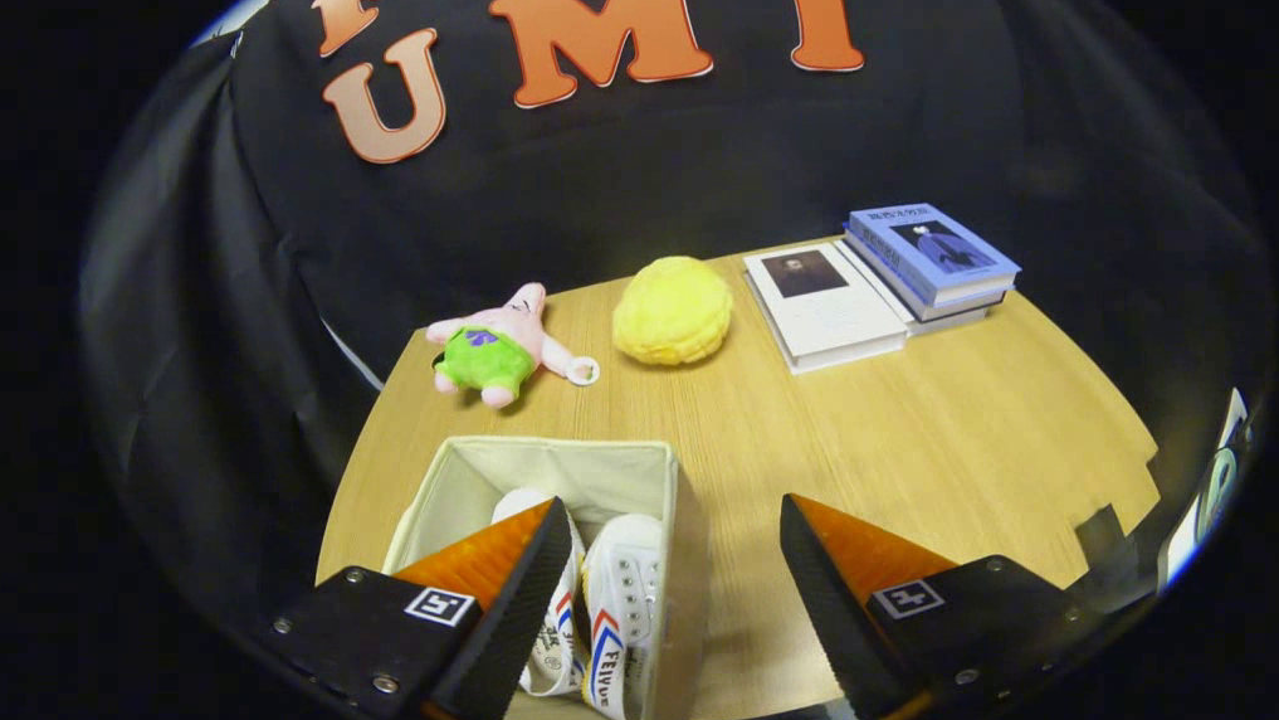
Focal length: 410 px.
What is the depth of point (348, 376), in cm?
85.4
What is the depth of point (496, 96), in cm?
56.2
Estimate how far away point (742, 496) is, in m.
0.364
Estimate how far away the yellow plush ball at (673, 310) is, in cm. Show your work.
Actual size ≈ 14.4 cm
Edges: (616, 307), (732, 315)
Size in the image = √((732 - 616)² + (315 - 307)²) = 116 px
Distance = focal length × actual size / size in the image = 410 × 14.4 / 116 = 50.9 cm
